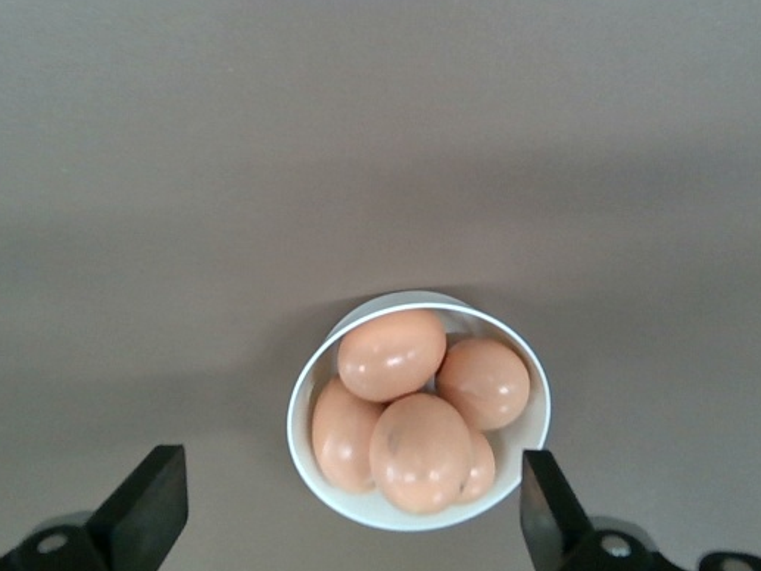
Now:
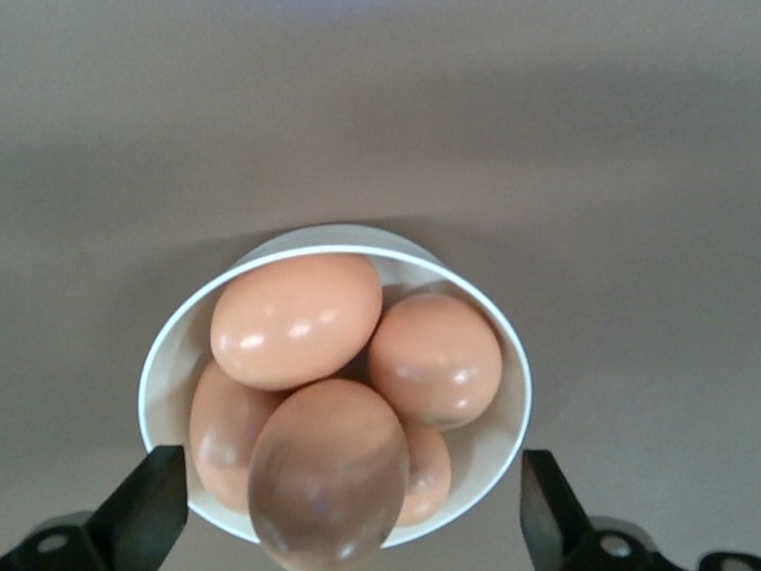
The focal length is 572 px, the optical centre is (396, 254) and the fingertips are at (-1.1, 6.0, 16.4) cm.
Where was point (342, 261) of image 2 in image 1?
[420, 314]
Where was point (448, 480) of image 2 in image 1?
[493, 470]
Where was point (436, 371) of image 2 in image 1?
[485, 387]
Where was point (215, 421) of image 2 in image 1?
[335, 427]
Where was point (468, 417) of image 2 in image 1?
[508, 419]
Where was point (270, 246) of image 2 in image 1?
[370, 306]
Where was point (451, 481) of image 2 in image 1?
[495, 471]
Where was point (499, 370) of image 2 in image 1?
[528, 386]
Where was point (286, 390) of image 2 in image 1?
[387, 402]
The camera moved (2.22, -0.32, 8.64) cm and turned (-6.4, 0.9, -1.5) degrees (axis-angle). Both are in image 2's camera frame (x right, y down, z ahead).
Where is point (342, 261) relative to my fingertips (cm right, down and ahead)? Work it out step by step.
Match in image 1: (420, 314)
Lens distortion: small
Without the rotation = (420, 314) rotated by (6.4, -0.9, 1.5) degrees = (410, 250)
Parallax in x = 410 - 342 = 68 px
Pixels from centre = 410 - 396 = 14 px
Depth = (focal length * move right - pixels from centre * move ahead) / parallax = (572 * 2.22 - 14 * 8.64) / 68 = (1269.84 - 120.96) / 68 = 1148.88 / 68 = 16.9 cm
Right of the camera = (x - centre x) * depth / focal length = (342 - 396) * 16.9 / 572 = -1.6 cm
Down from the camera = (y - centre y) * depth / focal length = (261 - 254) * 16.9 / 572 = 0.2 cm
From the fingertips = (right, down, depth) - fingertips = (-1.6, 0.2, 16.9) - (-1.1, 6.0, 16.4) = (-0.5, -5.8, 0.5) cm
Is that point where the fingertips would close? no
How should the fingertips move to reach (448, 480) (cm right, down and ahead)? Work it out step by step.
Match in image 1: (493, 470)
Lens distortion: small
Without the rotation = (493, 470) rotated by (6.4, -0.9, 1.5) degrees = (476, 401)
Parallax in y = 401 - 480 = -79 px
Pixels from centre = 401 - 254 = 147 px
Depth = (focal length * move down - pixels from centre * move ahead) / parallax = (572 * (-0.32) - 147 * 8.64) / (-79) = (-183.04 - 1270.08) / (-79) = -1453.12 / (-79) = 18.4 cm
Right of the camera = (x - centre x) * depth / focal length = (448 - 396) * 18.4 / 572 = 1.7 cm
Down from the camera = (y - centre y) * depth / focal length = (480 - 254) * 18.4 / 572 = 7.3 cm
From the fingertips = (right, down, depth) - fingertips = (1.7, 7.3, 18.4) - (-1.1, 6.0, 16.4) = (2.8, 1.3, 2.0) cm
Is that point where the fingertips would close? no
